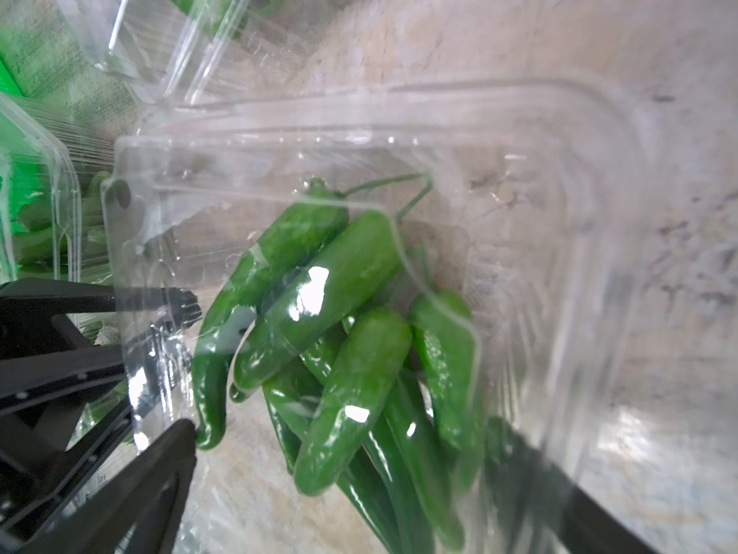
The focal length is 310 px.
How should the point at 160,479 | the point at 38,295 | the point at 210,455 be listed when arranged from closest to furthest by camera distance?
the point at 160,479 < the point at 38,295 < the point at 210,455

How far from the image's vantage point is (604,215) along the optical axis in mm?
101

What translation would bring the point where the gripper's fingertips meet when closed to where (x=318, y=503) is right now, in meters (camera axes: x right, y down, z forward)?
(-0.021, 0.076, 0.087)

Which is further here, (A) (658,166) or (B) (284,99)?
(B) (284,99)

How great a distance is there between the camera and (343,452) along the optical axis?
0.096 meters

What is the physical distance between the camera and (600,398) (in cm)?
11.2

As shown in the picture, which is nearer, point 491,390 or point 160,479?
point 160,479

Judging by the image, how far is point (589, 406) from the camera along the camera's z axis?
11.4 cm

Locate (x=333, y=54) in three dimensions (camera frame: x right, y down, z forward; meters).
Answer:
(-0.015, -0.086, 0.125)

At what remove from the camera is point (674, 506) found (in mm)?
110

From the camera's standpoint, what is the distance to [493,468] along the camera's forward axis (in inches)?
3.82

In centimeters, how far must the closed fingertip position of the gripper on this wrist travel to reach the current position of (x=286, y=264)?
5.6

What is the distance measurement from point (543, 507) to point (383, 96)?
0.127 m

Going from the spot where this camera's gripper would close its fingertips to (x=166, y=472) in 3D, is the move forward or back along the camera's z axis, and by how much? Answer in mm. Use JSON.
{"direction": "back", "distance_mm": 19}

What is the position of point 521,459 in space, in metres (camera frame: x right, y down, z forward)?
(0.037, 0.042, 0.083)

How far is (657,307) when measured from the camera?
0.330 feet

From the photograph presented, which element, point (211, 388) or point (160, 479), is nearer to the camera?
point (160, 479)

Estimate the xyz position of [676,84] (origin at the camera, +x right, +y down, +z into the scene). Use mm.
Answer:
(81, -47, 89)

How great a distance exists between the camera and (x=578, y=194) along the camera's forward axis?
10.2 cm

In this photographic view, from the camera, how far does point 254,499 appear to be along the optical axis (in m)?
0.213

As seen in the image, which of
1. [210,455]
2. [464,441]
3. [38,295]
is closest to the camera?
[464,441]

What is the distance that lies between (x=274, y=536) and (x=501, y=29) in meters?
0.282

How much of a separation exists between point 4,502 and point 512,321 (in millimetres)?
177

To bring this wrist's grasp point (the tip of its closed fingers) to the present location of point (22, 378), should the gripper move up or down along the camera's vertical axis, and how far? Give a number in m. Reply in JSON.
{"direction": "up", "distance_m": 0.018}

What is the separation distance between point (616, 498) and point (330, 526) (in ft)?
0.462

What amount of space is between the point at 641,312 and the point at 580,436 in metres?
0.044

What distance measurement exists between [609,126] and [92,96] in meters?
0.312
